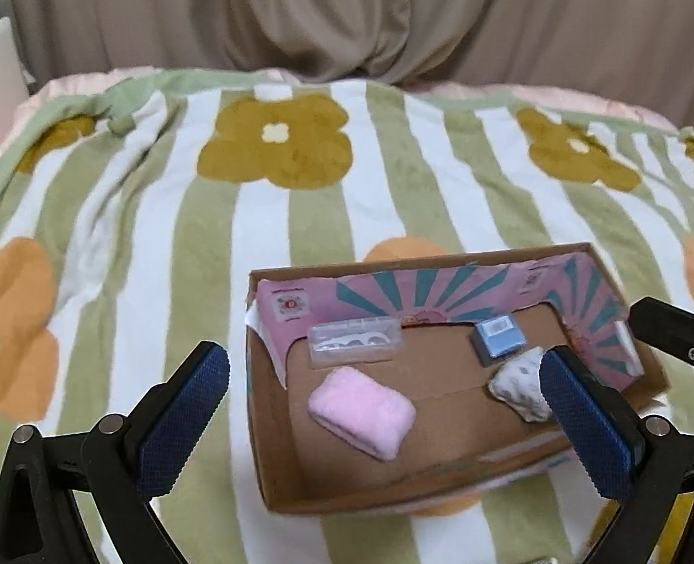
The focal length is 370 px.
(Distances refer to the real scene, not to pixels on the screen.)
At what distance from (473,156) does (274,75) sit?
441 millimetres

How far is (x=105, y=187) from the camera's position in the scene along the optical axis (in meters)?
0.420

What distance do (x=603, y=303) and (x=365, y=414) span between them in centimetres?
23.9

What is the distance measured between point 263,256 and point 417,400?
0.223 meters

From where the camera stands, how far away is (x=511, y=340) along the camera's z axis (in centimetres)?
31.4

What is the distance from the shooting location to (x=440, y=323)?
36.0 cm

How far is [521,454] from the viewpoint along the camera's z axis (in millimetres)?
207

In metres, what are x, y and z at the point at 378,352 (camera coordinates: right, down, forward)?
(0.027, 0.063, 0.325)

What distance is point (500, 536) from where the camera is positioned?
245mm

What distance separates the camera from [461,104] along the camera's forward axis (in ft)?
2.175

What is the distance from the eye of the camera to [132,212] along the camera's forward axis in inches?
16.90

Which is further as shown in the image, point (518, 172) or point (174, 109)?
point (174, 109)

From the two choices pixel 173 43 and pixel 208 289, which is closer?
pixel 208 289

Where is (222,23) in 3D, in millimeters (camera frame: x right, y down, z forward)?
(-311, -587, 673)

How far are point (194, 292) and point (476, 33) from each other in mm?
828

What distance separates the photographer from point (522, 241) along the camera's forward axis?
0.450m

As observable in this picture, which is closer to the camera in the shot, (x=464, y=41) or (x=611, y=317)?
(x=611, y=317)
